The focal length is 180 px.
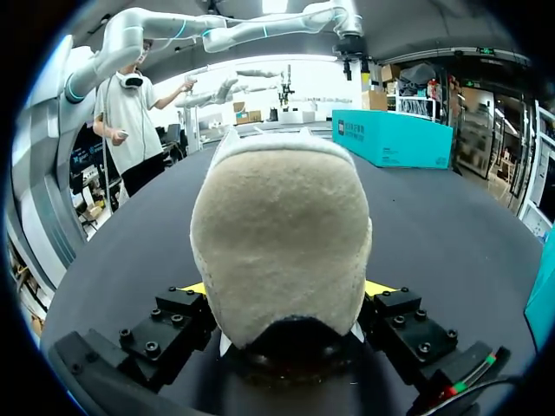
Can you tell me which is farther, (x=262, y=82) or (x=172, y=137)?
(x=172, y=137)

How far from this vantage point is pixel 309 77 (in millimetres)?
3554

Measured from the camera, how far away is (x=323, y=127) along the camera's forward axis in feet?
4.38

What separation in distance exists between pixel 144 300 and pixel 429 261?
0.29 m

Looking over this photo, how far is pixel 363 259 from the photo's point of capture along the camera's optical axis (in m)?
0.06

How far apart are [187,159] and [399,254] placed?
779 mm

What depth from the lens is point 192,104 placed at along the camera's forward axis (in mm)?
1448

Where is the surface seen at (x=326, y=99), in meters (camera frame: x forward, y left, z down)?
(3.447, -0.827, -2.561)

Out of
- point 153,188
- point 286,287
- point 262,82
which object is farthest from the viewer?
point 262,82

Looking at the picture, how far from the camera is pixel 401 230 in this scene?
192mm

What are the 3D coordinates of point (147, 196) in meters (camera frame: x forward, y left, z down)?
(0.350, 0.351, -0.043)

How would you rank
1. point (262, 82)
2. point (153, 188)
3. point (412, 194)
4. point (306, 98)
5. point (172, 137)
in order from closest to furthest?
point (412, 194), point (153, 188), point (262, 82), point (172, 137), point (306, 98)

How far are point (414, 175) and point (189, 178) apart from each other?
0.56m

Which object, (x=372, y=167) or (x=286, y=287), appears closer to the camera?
(x=286, y=287)

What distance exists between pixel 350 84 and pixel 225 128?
132.22 inches

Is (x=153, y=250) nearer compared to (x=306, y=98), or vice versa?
(x=153, y=250)

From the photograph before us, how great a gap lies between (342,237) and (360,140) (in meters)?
0.49

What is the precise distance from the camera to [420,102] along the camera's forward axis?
2232 millimetres

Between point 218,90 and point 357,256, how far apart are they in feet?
6.04

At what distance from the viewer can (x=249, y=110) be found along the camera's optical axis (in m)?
3.84

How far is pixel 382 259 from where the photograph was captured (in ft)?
0.52

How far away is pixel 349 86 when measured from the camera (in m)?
3.67

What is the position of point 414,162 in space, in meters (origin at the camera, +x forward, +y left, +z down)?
(0.394, -0.338, -0.138)
